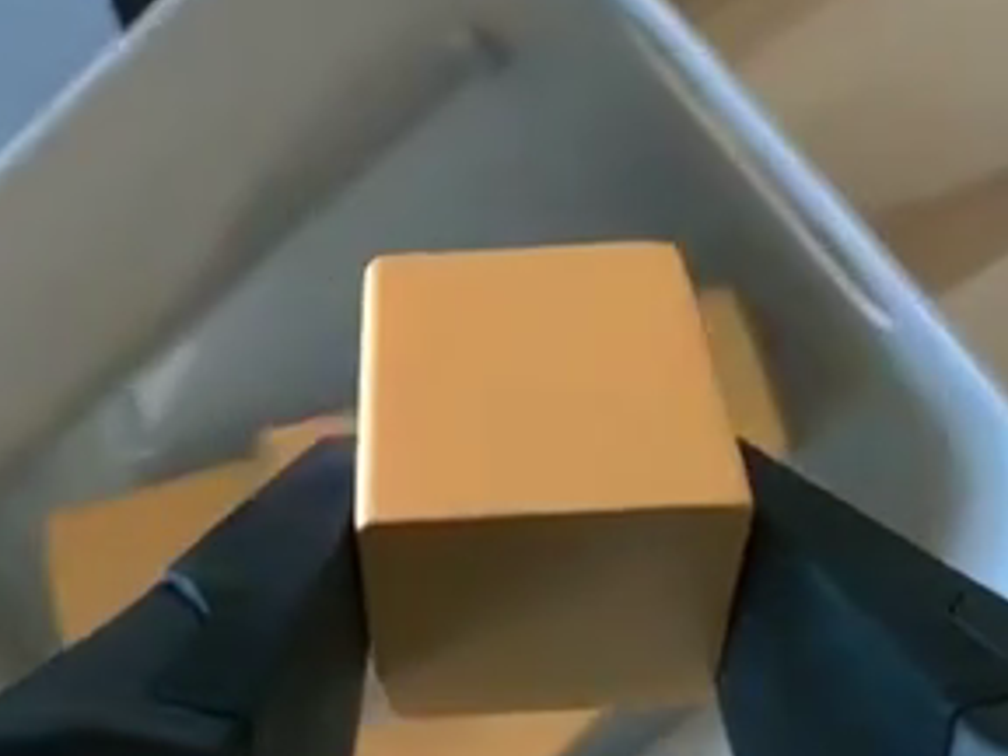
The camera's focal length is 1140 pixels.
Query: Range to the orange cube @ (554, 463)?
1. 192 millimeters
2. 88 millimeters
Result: 2
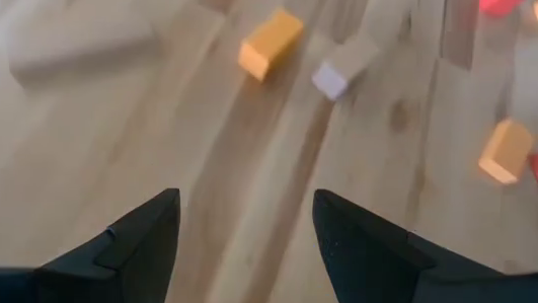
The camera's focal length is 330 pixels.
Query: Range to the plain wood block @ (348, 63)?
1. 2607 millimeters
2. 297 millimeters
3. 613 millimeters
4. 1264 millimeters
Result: 2
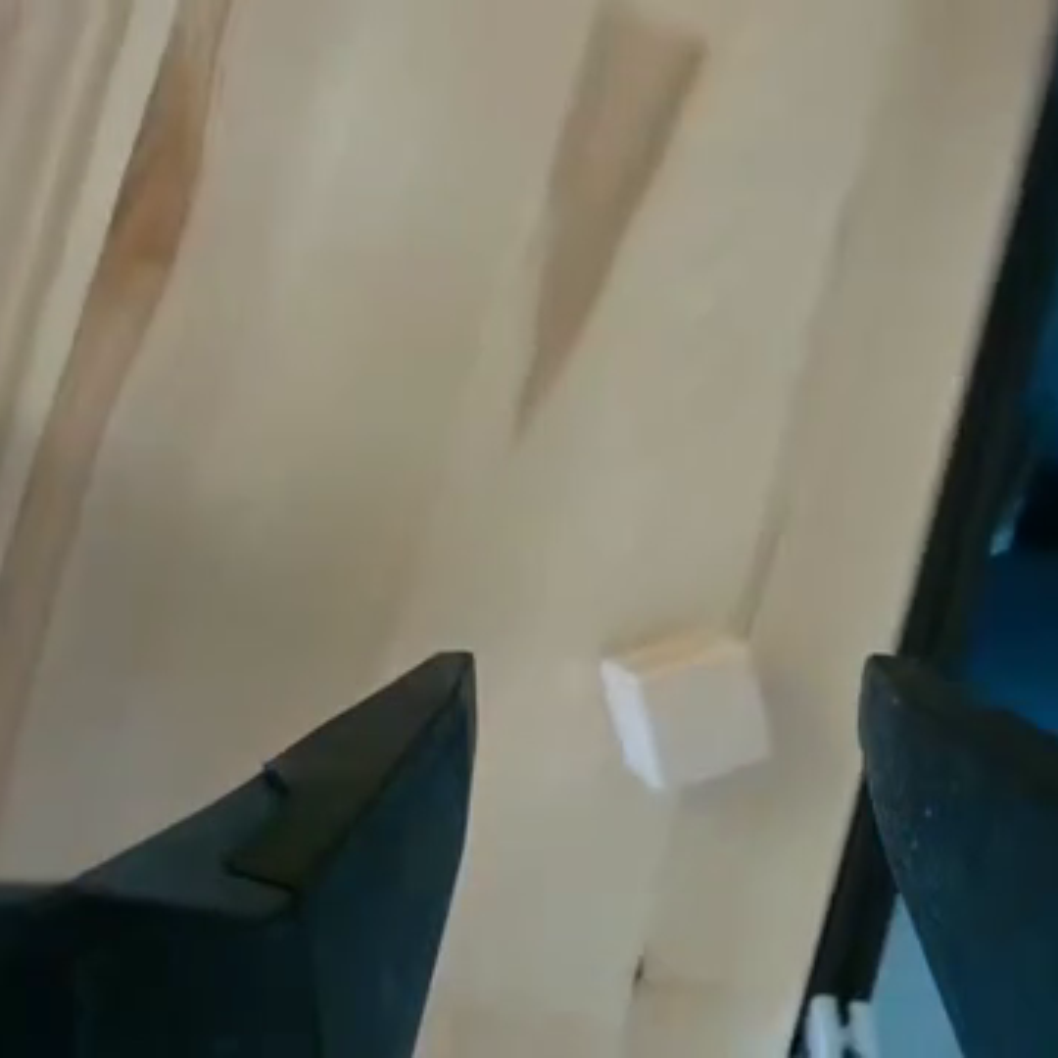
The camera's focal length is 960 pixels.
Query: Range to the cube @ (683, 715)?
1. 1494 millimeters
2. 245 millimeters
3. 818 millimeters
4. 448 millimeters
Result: 2
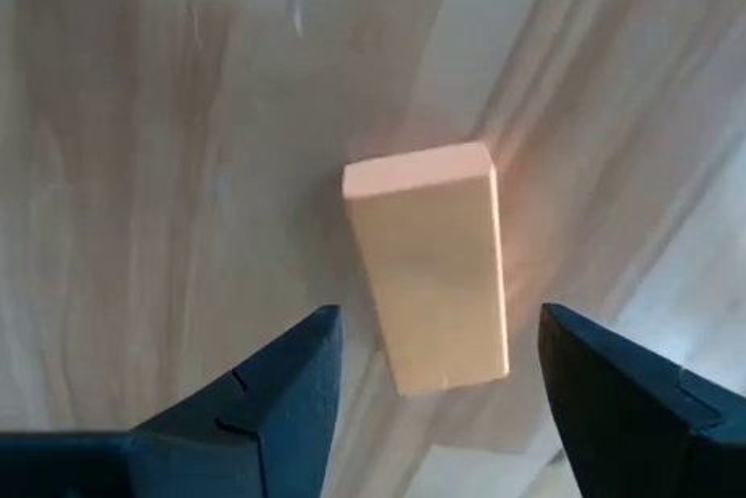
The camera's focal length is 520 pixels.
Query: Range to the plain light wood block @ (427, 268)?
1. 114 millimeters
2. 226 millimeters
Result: 1
